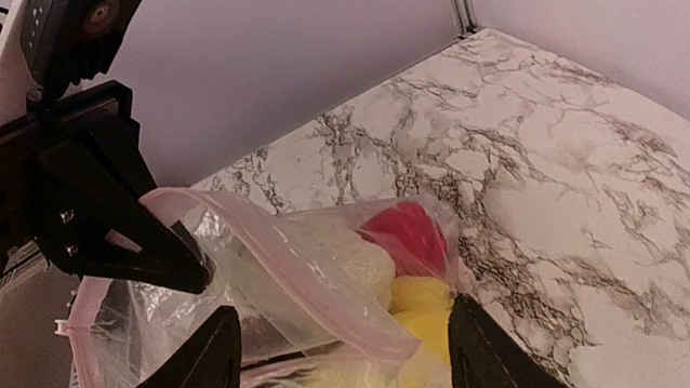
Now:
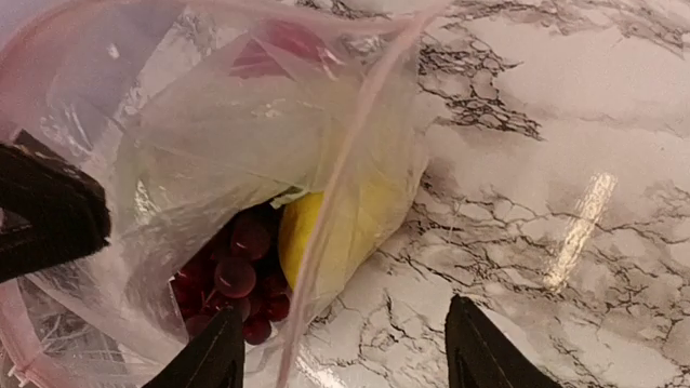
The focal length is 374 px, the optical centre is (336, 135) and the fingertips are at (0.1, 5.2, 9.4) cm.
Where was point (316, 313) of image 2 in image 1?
out of view
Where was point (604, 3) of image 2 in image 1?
[689, 314]
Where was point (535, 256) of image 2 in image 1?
out of view
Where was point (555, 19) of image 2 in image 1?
[645, 315]
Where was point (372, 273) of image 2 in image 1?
out of view
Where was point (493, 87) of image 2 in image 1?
[568, 356]
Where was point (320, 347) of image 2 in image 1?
out of view
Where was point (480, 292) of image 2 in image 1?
out of view
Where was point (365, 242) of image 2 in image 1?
out of view
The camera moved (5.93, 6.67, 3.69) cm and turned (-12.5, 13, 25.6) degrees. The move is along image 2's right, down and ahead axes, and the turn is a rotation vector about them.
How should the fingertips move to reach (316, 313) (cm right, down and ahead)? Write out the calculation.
In image 1: out of view, so can't triangulate
Depth by eye ≈ 21.9 cm
Right of the camera ≈ -1.3 cm
Down from the camera ≈ 11.3 cm
Offset = (right, down, depth) - fingertips = (-1.3, 11.3, 21.9) - (0.1, 5.2, 9.4) = (-1.4, 6.1, 12.5) cm
Between the fingers? no
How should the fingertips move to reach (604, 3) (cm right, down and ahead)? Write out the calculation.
In image 1: (689, 314)
Lens distortion: too large to triangulate
Depth by eye ≈ 21.1 cm
Right of the camera ≈ 19.4 cm
Down from the camera ≈ -9.6 cm
Offset = (right, down, depth) - fingertips = (19.4, -9.6, 21.1) - (0.1, 5.2, 9.4) = (19.3, -14.8, 11.7) cm
Between the fingers? no
